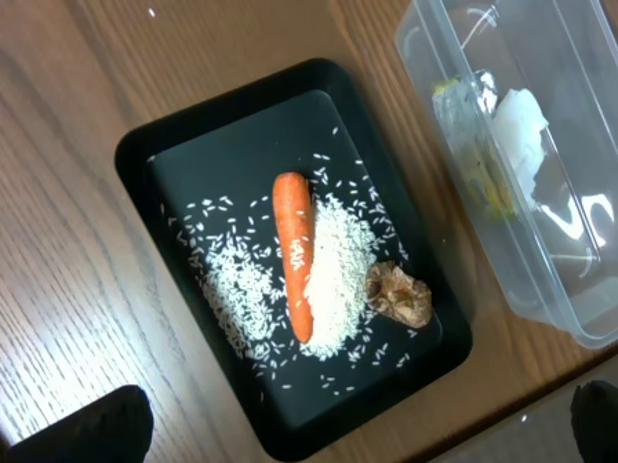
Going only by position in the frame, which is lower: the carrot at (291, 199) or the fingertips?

In the frame, the fingertips appear lower than the carrot at (291, 199).

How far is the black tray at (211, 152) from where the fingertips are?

About 12.4 in from the black tray at (211, 152).

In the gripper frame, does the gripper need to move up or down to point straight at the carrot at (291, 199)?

Move down.

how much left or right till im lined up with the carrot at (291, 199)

My estimate is 2.2 in left.

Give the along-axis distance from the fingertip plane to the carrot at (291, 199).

10.4 in or so.

